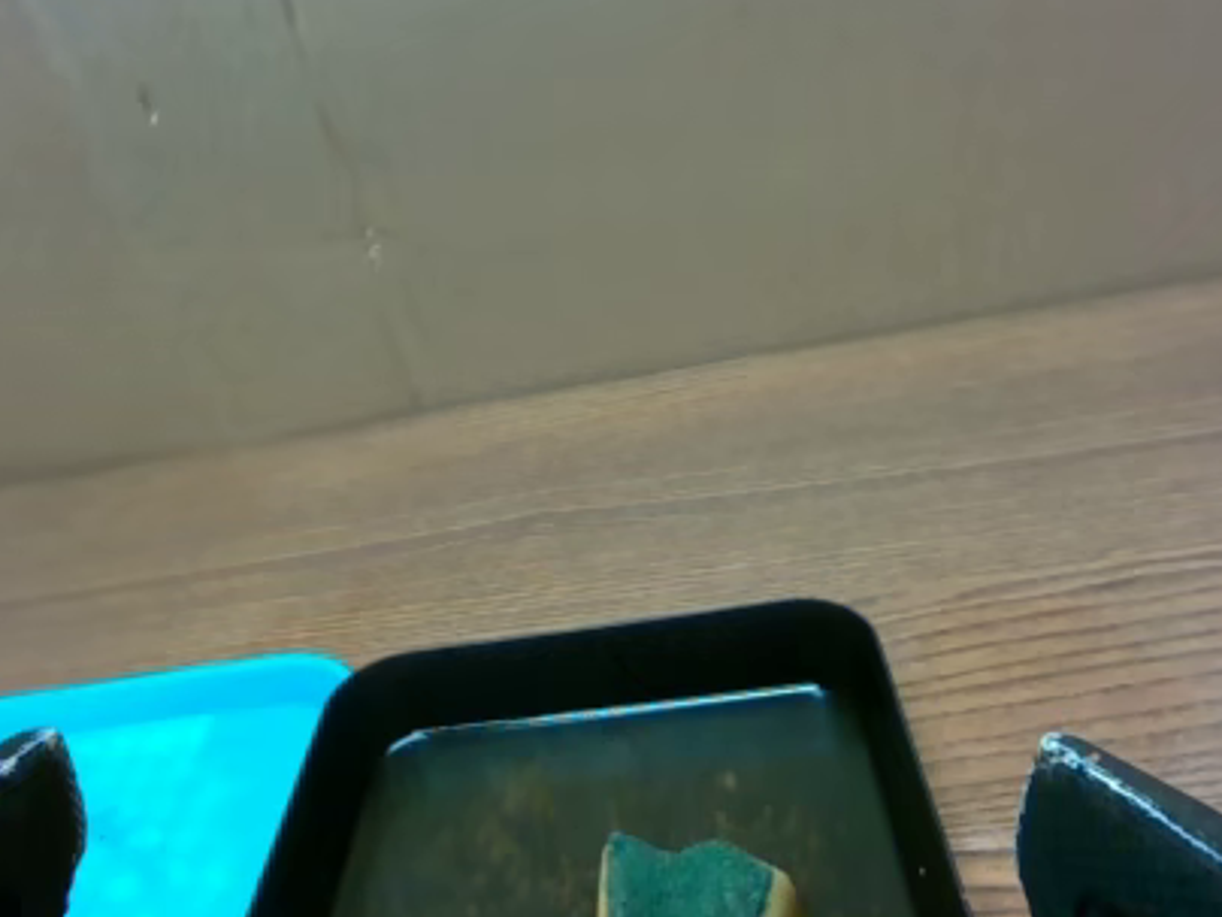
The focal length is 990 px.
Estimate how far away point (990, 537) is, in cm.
40.5
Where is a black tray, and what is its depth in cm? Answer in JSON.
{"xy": [476, 776], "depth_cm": 34.4}
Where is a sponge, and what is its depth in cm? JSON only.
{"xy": [697, 915], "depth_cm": 24.9}
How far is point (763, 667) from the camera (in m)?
0.340
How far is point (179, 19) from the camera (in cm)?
54.6
